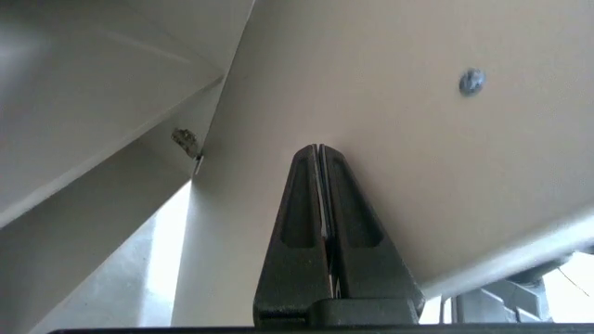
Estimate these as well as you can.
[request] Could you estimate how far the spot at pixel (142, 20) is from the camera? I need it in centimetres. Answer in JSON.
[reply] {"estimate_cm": 41.2}
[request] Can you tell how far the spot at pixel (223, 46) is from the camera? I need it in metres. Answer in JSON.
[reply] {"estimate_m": 0.401}
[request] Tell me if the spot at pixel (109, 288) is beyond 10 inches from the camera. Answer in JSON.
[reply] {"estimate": true}
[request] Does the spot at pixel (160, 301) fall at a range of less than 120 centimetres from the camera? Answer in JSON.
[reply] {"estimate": true}
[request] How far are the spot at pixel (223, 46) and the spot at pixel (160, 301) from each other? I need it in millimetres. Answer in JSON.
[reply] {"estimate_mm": 511}
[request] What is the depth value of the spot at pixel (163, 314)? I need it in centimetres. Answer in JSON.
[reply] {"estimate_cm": 60.1}
